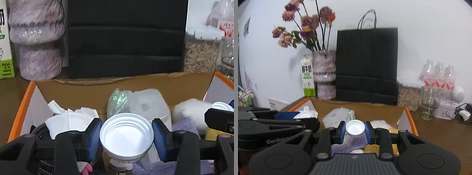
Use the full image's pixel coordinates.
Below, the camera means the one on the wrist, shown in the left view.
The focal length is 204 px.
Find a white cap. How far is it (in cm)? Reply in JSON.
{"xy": [127, 137], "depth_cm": 12.9}
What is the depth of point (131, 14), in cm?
41.2
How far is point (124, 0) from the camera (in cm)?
39.9
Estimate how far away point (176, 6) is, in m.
0.406
